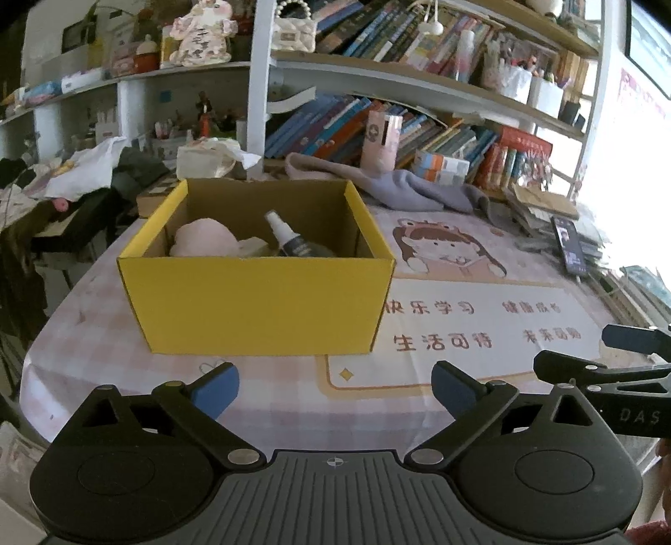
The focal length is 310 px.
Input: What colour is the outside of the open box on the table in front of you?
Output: The outside of the open box is yellow.
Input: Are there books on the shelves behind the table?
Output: Yes, the shelves hold many books.
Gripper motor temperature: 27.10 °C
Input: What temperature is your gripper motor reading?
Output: 27.10 °C
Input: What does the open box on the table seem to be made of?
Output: Cardboard
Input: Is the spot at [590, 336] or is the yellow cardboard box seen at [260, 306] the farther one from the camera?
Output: The spot at [590, 336].
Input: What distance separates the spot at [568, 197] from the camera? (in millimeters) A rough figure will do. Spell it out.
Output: Seven hundred sixty-nine millimetres.
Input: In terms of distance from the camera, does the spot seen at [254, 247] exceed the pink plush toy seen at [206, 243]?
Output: Yes.
